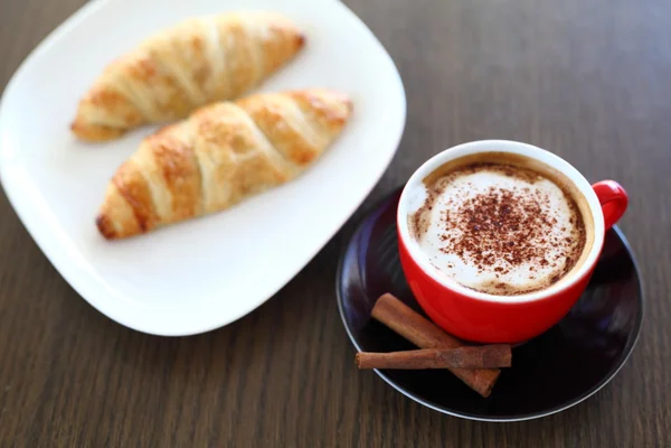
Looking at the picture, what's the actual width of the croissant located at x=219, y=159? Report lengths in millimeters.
56

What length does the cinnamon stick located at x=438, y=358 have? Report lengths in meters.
0.07

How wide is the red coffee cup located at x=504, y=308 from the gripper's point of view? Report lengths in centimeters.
9

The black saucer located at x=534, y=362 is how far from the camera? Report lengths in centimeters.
47

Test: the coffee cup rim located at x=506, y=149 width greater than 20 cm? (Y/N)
N

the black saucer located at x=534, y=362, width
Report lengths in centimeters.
14

